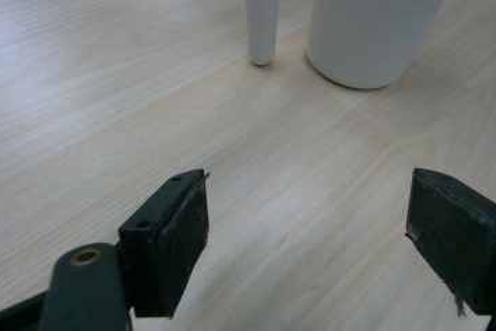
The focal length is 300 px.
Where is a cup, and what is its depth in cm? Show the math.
Location: (368, 42)
Opposite edges: (307, 44), (420, 44)
Span in pixels = 420 - 307 = 113 px
Physical span: about 6.9 cm
Distance = focal length * physical span / span in pixels = 300 * 6.9 / 113 = 18.3 cm
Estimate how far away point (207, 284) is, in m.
0.118
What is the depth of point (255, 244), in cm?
13.0
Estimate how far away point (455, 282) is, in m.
0.070
